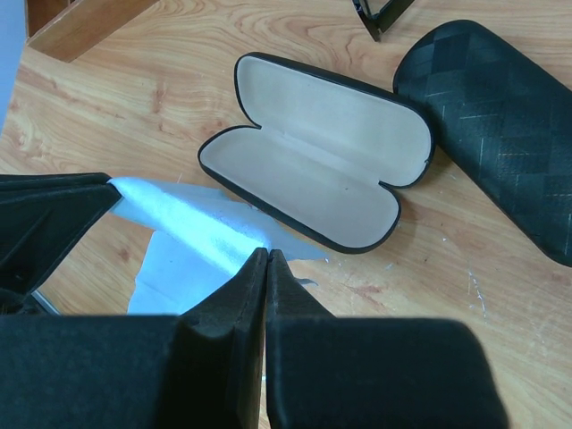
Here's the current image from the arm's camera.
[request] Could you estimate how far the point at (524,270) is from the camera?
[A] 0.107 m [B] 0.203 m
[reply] [B]
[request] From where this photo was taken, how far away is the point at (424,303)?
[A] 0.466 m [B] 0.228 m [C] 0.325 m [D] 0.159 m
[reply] [B]
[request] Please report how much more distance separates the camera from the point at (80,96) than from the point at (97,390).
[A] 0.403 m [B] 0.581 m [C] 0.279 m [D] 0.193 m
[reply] [A]
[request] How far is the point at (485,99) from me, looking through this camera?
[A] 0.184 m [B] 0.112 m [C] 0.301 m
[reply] [A]
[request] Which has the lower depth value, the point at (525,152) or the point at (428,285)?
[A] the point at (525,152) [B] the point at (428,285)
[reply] [A]
